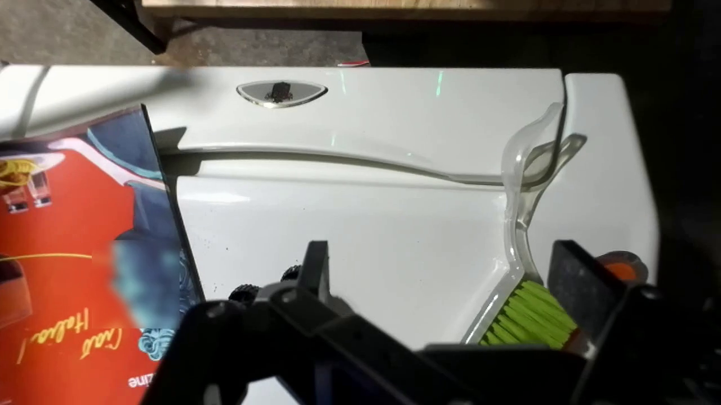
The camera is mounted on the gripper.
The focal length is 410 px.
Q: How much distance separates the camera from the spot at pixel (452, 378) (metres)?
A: about 0.077 metres
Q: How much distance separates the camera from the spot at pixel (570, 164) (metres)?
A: about 0.356 metres
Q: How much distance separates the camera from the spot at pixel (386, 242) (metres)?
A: about 0.361 metres
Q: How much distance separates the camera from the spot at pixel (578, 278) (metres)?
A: about 0.139 metres
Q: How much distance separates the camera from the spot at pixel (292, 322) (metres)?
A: about 0.104 metres
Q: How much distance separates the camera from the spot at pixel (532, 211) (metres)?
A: about 0.340 metres
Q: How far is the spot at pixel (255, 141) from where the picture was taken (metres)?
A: about 0.387 metres
